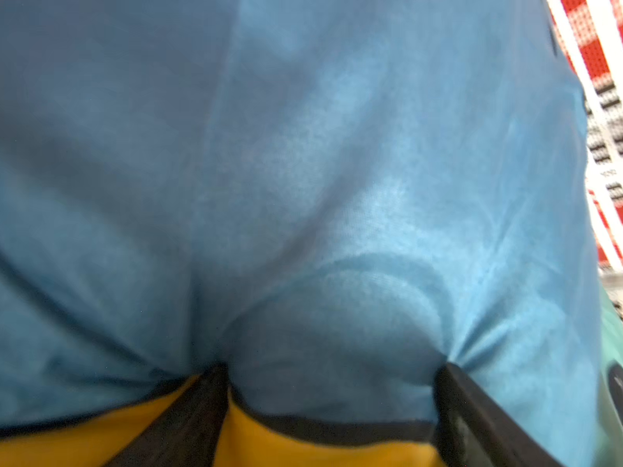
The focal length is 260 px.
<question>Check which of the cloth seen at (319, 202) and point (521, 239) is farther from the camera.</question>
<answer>point (521, 239)</answer>
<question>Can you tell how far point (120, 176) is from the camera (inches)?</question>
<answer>2.5 inches</answer>
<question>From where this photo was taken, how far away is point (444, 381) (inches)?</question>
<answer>3.3 inches</answer>
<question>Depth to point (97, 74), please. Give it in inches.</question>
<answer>2.4 inches</answer>
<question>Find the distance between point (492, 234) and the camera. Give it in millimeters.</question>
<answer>87 millimeters</answer>
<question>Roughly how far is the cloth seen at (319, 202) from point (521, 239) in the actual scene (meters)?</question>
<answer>0.085 meters</answer>
